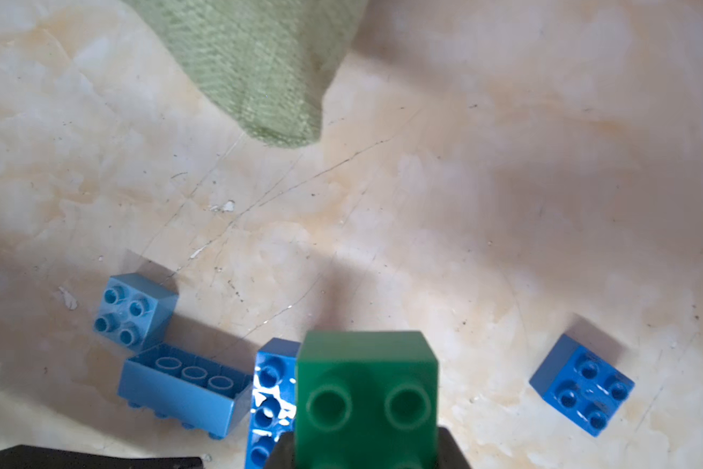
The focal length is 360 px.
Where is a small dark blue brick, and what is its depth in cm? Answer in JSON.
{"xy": [581, 383], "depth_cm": 17.7}
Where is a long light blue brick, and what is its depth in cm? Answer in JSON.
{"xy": [182, 394], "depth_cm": 18.9}
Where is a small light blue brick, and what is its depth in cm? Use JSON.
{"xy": [132, 311], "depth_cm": 20.1}
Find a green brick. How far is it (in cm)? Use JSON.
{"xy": [366, 378], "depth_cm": 8.2}
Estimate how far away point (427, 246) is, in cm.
20.2
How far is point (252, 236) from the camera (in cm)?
21.3
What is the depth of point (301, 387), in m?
0.08
